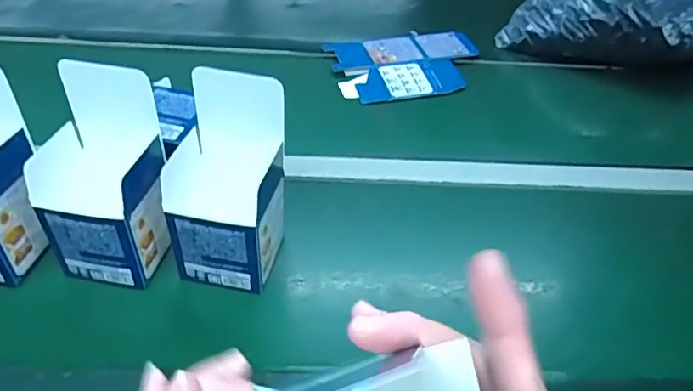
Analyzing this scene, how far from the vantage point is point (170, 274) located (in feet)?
1.623

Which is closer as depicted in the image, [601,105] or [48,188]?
[48,188]

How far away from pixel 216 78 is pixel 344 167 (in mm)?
234

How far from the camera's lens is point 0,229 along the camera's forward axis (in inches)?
17.62

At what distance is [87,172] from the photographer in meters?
0.432

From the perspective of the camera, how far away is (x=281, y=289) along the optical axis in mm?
562

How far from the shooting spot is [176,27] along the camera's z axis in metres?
0.856

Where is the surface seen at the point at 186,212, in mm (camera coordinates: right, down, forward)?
(-133, 14, 436)

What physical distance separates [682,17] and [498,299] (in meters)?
0.741

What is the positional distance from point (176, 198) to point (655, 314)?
2.723 ft

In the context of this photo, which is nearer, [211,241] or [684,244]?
[211,241]

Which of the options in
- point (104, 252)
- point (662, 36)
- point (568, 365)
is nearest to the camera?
point (104, 252)

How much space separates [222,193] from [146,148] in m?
0.076

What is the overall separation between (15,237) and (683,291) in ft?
2.999

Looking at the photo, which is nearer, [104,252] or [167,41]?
[104,252]

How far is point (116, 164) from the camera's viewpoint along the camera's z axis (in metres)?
0.432

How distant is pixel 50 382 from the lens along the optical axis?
0.405 metres

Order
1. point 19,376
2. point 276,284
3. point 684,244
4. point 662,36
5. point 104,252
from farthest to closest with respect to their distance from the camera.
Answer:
point 684,244
point 662,36
point 276,284
point 104,252
point 19,376

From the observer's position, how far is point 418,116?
72.1cm

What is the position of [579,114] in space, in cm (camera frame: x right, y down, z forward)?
(38.9, -13.5, 87.4)

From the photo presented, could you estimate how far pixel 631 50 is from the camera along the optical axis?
2.532 ft

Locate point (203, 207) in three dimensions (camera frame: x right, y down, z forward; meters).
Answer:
(-0.119, 0.010, 0.437)

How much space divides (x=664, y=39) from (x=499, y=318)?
2.424 feet
